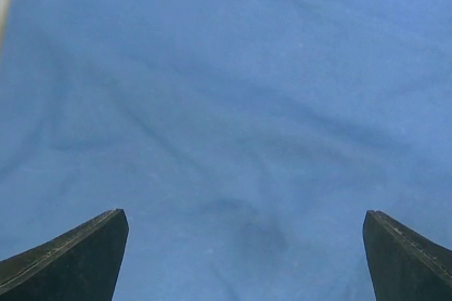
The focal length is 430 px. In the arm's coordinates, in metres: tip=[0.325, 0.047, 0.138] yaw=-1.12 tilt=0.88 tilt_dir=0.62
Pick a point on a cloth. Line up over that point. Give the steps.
Cloth: pixel (245, 76)
Going straight down, the gripper lands at: (290, 197)
Offset right in the picture ≈ -0.028 m
Offset up in the picture ≈ 0.076 m
Picture right, in the arm's axes = (cos(yaw), sin(yaw)) = (cos(-1.12), sin(-1.12)) = (0.436, -0.900)
Picture up, in the arm's axes = (-sin(yaw), cos(yaw)) = (0.900, 0.436)
Move = offset right × picture right + offset up × picture up = -0.028 × (0.436, -0.900) + 0.076 × (0.900, 0.436) = (0.056, 0.058) m
Target = tip + move = (0.325, 0.047) + (0.056, 0.058) = (0.381, 0.105) m
Length of the move = √(0.056² + 0.058²) = 0.081 m
Lined up to begin with (within 0.02 m)? 0.081 ≥ 0.02, so no
